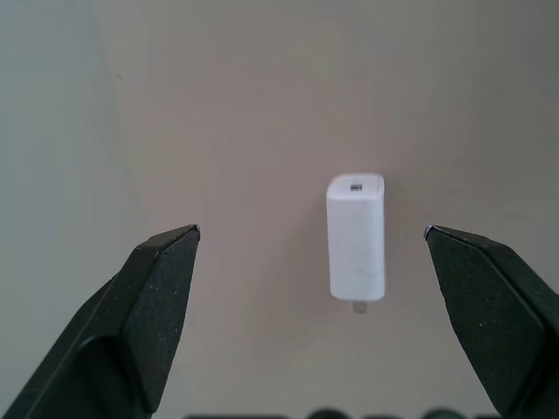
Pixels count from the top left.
the surface at (154,268) distance from viewpoint (cm): 7
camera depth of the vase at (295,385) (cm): no vase in this image
estimated depth of the charger at (355,238) (cm): 14
